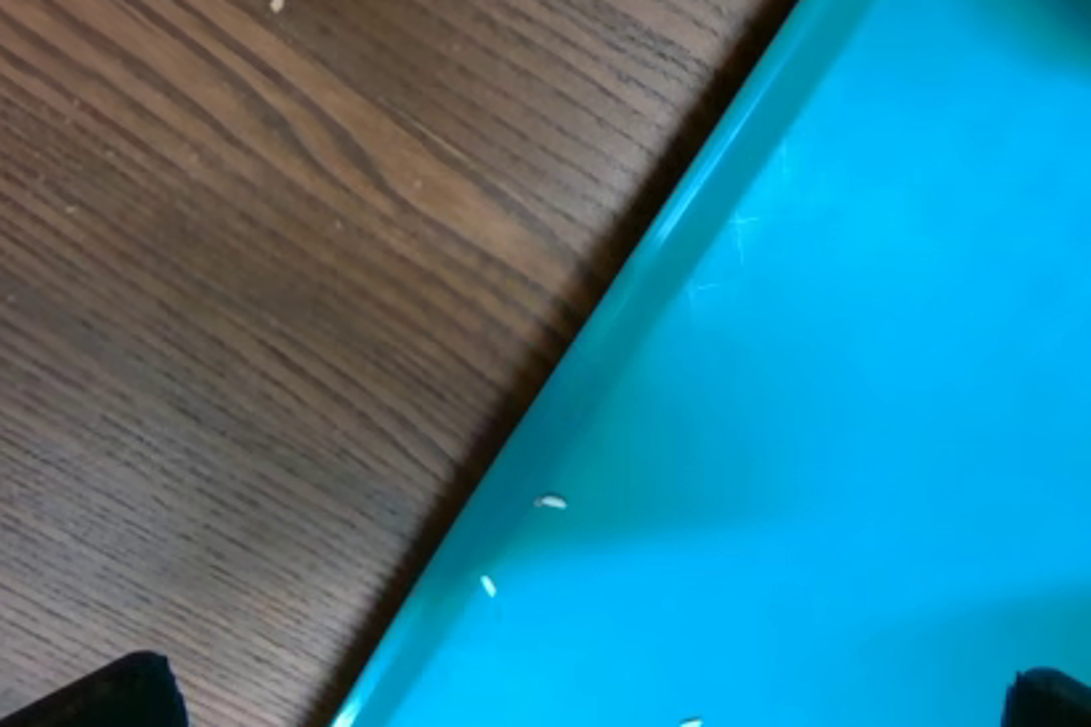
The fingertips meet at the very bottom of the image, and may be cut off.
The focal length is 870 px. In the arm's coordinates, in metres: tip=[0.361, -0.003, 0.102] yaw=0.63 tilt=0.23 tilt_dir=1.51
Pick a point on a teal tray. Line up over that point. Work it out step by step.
Teal tray: at (983, 420)
Where the gripper would land: (521, 421)
Gap right in the image ≈ 0.113 m
Gap up in the image ≈ -0.004 m
Image right, in the arm's axes = (cos(yaw), sin(yaw)) = (cos(0.63), sin(0.63)) = (0.808, 0.589)
Image up, in the arm's axes = (-sin(yaw), cos(yaw)) = (-0.589, 0.808)
Move = gap right · image right + gap up · image up = 0.113 · (0.808, 0.589) + (-0.004) · (-0.589, 0.808) = (0.094, 0.063) m
New position = tip + move = (0.361, -0.003) + (0.094, 0.063) = (0.455, 0.060) m
Length of the move = √(0.094² + 0.063²) = 0.113 m
Lined up before moving (within 0.02 m)? 0.113 ≥ 0.02, so no
